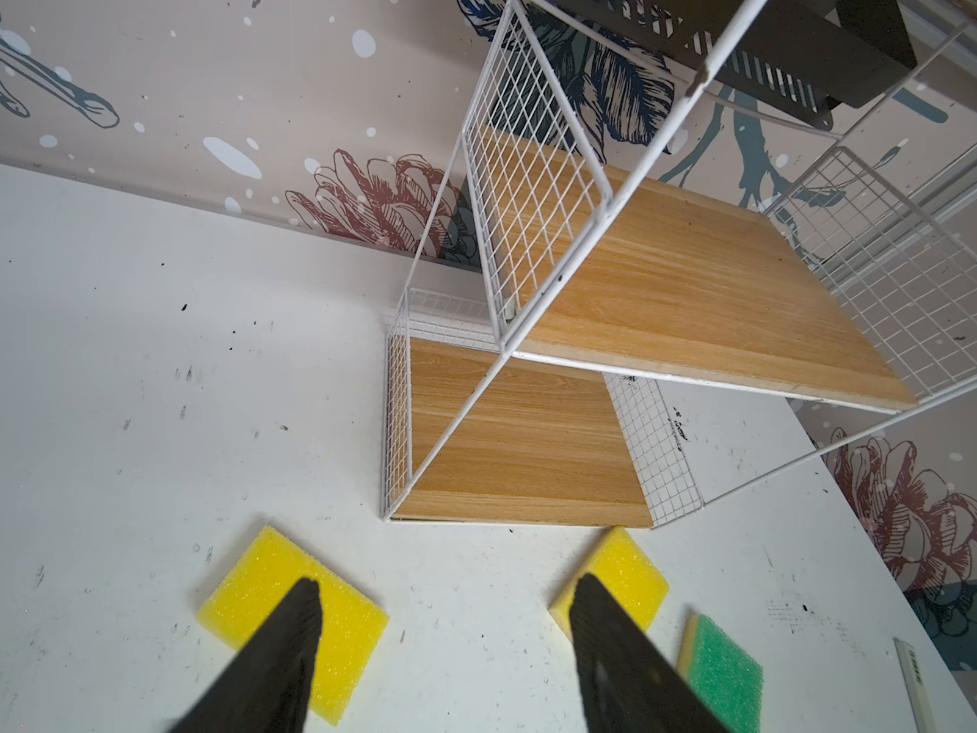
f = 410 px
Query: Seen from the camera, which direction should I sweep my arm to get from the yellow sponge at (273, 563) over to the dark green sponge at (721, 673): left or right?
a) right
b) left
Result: a) right
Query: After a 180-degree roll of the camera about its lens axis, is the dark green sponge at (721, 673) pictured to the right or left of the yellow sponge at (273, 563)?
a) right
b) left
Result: b) left
